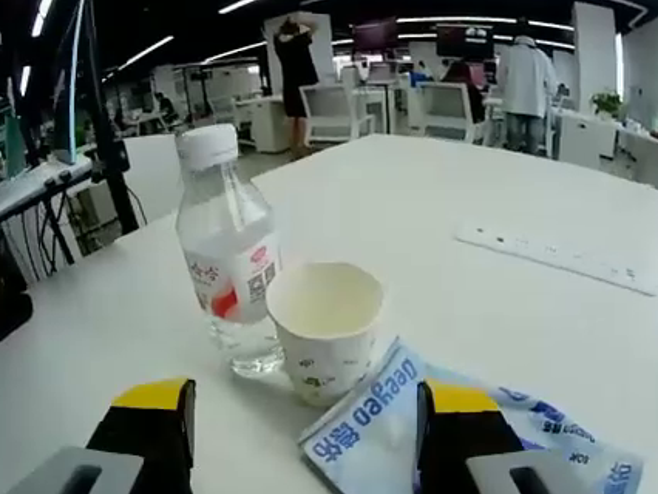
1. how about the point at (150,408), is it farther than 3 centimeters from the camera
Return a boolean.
true
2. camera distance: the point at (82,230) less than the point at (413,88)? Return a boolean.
true
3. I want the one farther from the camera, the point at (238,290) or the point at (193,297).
From the camera's viewpoint, the farther of the point at (238,290) and the point at (193,297) is the point at (193,297).
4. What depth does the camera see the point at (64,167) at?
Looking through the camera, the point at (64,167) is about 33.1 centimeters away.
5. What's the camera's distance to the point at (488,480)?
From where the picture was taken, the point at (488,480) is about 4.8 centimeters away.
